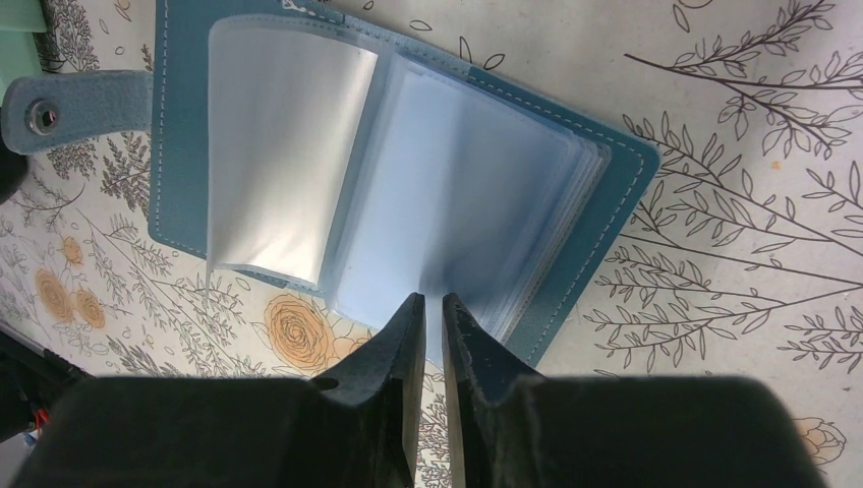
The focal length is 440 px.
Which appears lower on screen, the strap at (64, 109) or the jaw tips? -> In the image, the jaw tips appear lower than the strap at (64, 109).
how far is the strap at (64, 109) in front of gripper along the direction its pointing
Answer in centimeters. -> 2.8cm from the fingertips.
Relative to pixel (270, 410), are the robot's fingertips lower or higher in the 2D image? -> In the 2D image, the robot's fingertips appear higher than pixel (270, 410).
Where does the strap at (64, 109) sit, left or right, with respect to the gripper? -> Looks like left.
